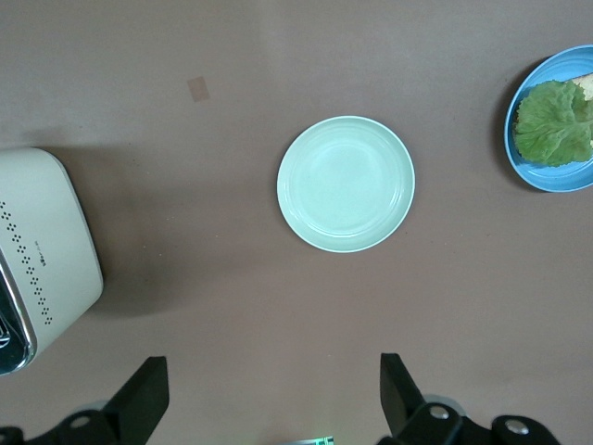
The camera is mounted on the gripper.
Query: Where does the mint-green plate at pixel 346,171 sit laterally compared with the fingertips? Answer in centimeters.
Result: 7.9 cm right to line up with the mint-green plate at pixel 346,171.
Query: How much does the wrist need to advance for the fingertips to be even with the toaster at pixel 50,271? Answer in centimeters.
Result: Close to 27.2 cm.
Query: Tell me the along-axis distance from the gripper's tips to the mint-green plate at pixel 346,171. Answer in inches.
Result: About 14.7 in along the axis.
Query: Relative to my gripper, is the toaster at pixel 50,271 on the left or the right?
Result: From what I can see, left.
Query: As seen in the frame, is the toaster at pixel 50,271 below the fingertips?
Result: No.
